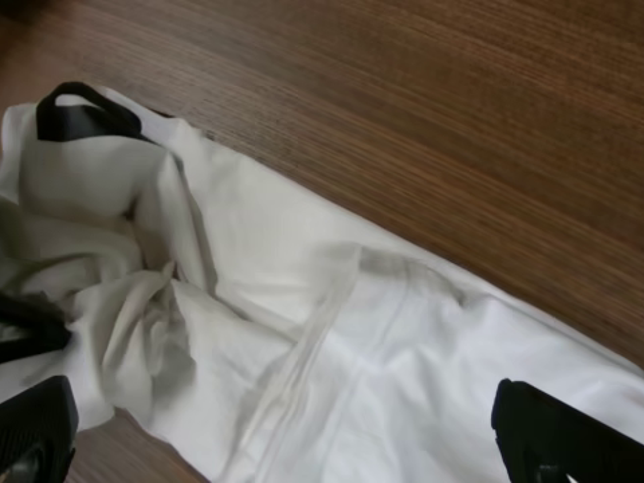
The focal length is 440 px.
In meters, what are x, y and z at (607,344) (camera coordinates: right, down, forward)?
(0.140, 0.051, 0.222)

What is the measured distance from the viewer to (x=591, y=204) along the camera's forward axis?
0.228 m

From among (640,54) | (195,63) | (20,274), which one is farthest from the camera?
(195,63)

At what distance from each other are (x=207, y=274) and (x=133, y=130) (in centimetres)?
9.4

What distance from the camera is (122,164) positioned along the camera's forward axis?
23.7 cm

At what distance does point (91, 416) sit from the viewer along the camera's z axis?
20.7 cm

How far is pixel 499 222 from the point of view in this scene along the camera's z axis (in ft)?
0.770

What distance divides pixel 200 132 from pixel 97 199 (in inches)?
2.88

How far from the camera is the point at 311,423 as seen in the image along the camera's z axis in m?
0.232

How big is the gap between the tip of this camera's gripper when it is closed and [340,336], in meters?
0.137

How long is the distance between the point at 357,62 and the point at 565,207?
5.40 inches

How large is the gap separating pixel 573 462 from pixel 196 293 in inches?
8.06

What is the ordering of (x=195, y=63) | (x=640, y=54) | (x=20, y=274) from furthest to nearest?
(x=195, y=63), (x=640, y=54), (x=20, y=274)

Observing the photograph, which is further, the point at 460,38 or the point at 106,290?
the point at 460,38

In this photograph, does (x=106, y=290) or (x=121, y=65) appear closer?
(x=106, y=290)

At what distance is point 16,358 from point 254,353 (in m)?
0.115

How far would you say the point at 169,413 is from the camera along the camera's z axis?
24.2 centimetres

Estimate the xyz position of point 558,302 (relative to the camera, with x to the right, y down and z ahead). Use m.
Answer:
(0.119, 0.031, 0.227)

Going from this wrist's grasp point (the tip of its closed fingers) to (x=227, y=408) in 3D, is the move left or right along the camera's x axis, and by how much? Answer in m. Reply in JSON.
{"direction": "left", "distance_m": 0.046}

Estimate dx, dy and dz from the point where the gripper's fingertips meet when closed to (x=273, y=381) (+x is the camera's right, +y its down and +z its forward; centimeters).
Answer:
(-2.1, 4.2, 14.1)

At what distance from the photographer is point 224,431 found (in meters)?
0.236

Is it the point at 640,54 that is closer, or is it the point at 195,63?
the point at 640,54

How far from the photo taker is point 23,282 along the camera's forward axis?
0.209 meters

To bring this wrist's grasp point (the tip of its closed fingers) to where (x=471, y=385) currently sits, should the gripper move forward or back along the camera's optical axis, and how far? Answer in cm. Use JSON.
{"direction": "forward", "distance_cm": 12.5}

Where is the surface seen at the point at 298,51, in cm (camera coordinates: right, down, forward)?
(-1.4, -11.4, 26.0)

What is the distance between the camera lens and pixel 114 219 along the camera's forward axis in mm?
247

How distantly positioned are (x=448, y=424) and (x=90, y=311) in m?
0.187
